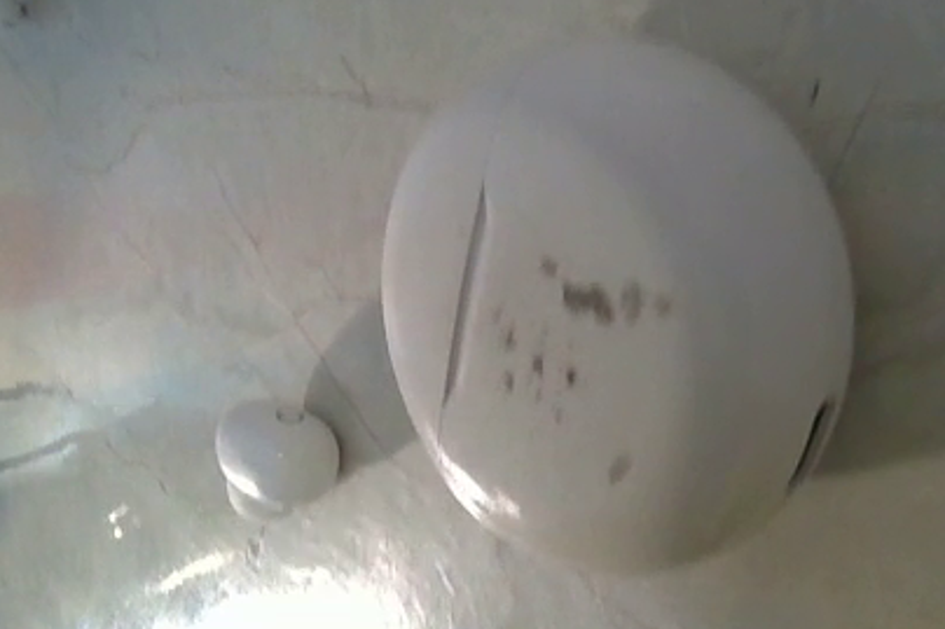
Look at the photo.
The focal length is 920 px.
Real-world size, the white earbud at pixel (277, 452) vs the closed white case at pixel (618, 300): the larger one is the closed white case.
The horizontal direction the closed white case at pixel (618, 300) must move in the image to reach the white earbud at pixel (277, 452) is left.
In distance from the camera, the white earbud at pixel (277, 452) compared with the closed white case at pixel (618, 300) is farther.
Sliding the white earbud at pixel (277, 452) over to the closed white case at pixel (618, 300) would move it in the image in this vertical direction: up.
